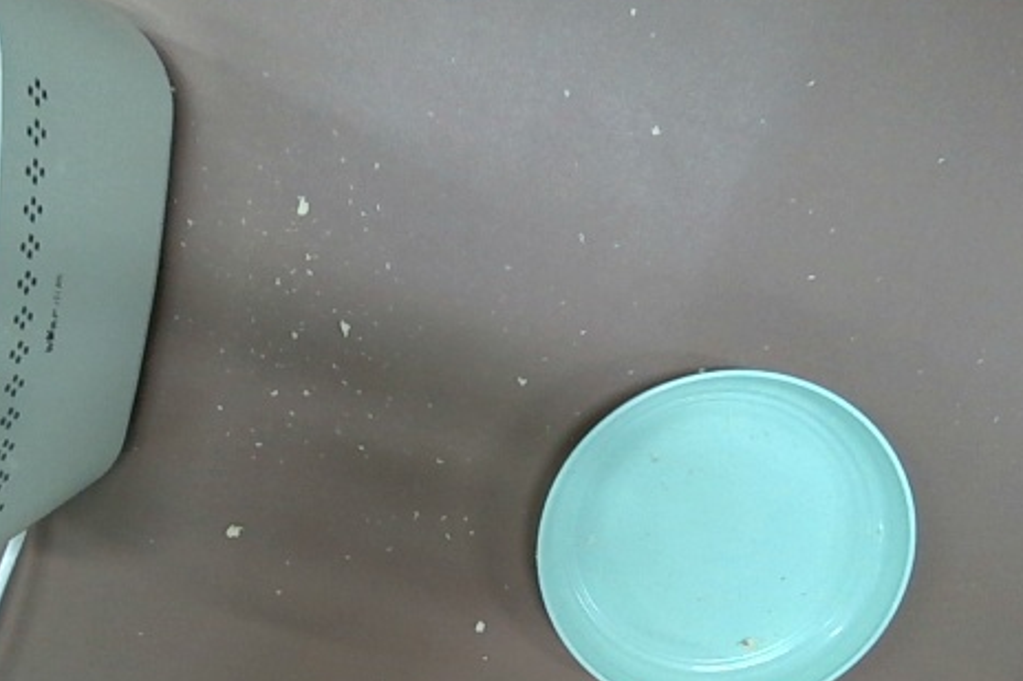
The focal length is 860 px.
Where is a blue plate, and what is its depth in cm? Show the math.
Pixel: (726, 541)
Endpoints: (539, 543), (913, 543)
Apparent size = 913 - 539 = 374 px
Physical size ~ 19.9 cm
Distance = focal length * physical size / apparent size = 860 * 19.9 / 374 = 45.8 cm
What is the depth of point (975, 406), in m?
0.448
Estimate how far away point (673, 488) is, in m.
0.462
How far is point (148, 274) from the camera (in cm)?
42.7
